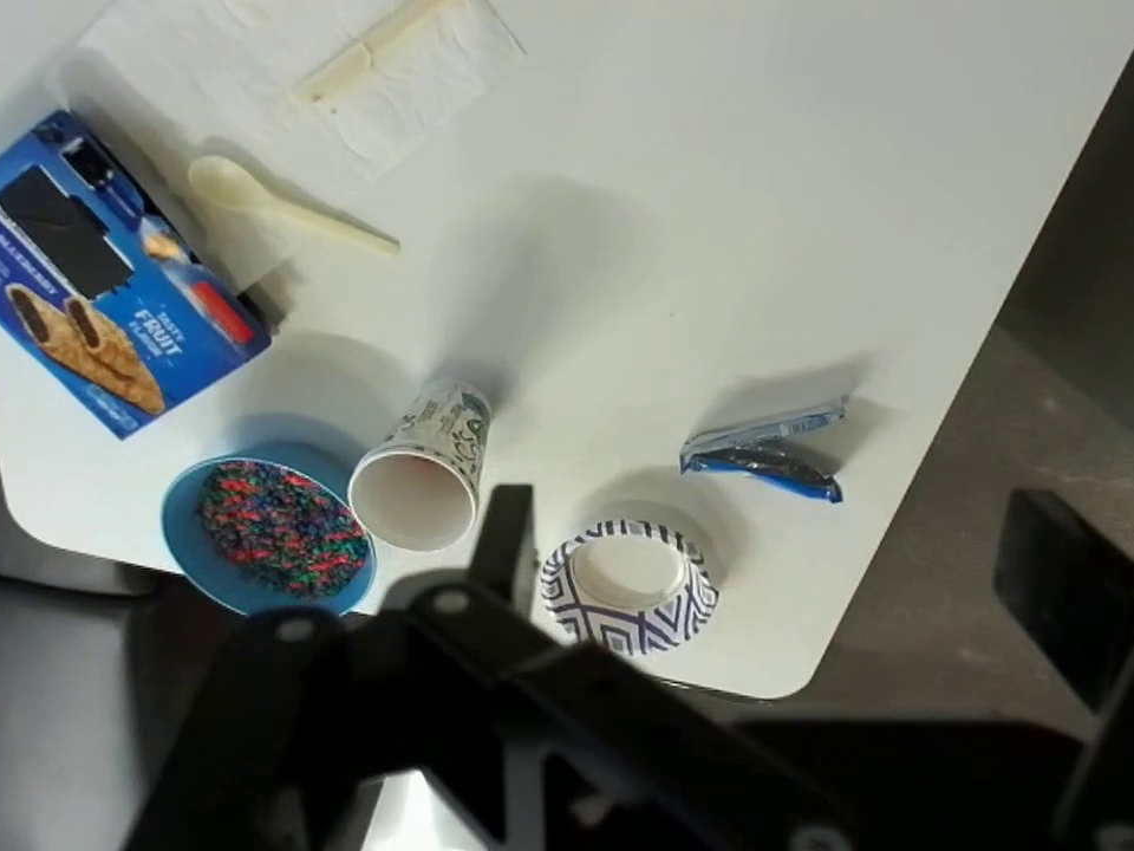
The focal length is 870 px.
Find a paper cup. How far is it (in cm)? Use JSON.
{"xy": [445, 426], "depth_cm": 61.1}
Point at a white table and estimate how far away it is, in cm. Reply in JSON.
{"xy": [782, 236], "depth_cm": 59.3}
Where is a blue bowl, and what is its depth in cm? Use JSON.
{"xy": [183, 519], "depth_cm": 71.4}
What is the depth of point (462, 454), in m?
0.598
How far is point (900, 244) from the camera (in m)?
0.588
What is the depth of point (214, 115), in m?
0.584
